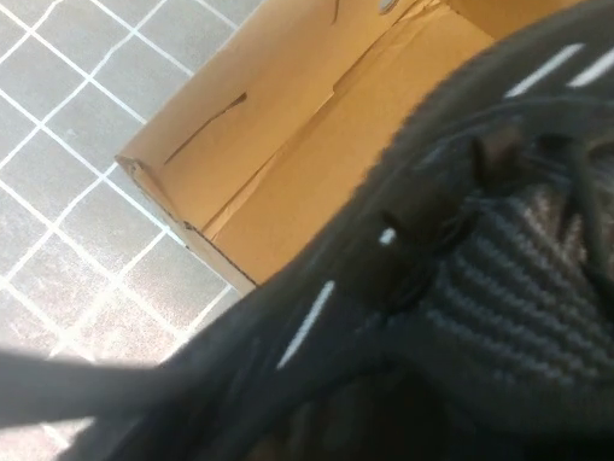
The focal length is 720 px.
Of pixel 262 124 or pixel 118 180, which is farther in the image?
pixel 118 180

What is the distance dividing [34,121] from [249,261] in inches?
5.92

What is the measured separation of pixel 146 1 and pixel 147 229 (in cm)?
14.1

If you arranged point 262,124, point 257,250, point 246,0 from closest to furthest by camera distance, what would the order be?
point 262,124 < point 257,250 < point 246,0

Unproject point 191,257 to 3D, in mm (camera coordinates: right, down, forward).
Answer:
(-63, 15, 393)

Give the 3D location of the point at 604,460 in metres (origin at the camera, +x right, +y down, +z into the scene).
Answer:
(0.031, 0.024, 0.076)

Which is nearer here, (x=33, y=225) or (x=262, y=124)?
(x=262, y=124)

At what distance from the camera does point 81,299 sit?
39.1 cm

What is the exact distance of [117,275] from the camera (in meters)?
0.393

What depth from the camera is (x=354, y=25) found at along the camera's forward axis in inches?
14.85

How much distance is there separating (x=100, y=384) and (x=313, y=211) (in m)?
0.273

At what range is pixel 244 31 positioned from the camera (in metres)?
0.294

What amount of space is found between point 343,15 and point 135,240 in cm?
16.3

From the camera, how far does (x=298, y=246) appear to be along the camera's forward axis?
1.291ft

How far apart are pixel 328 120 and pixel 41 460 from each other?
236mm

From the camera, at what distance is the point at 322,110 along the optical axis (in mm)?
414

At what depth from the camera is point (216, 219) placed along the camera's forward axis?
39.5 cm

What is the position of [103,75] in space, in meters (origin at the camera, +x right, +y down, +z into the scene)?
(-0.118, -0.090, 0.425)

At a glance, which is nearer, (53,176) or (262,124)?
(262,124)

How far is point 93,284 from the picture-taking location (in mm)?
393

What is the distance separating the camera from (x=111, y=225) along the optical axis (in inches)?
15.78

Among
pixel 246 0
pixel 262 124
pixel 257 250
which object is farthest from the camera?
pixel 246 0

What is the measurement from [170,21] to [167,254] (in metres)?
0.142
